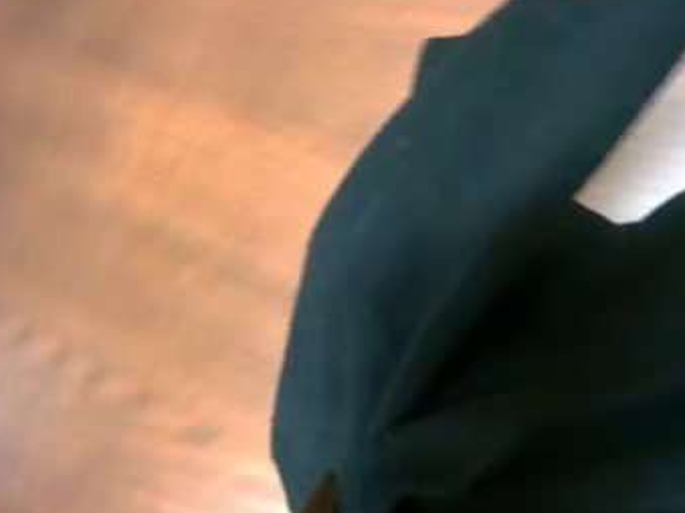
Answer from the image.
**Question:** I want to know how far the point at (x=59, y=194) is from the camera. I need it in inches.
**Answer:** 15.9 inches or so.

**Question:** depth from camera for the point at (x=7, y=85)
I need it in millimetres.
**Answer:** Somewhere near 424 millimetres.

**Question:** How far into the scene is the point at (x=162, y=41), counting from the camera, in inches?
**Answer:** That's 15.0 inches.

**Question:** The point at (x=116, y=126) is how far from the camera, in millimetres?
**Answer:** 390 millimetres, roughly.

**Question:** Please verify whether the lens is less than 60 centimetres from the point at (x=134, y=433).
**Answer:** Yes

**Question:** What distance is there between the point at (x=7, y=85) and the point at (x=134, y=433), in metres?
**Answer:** roughly 0.236 metres

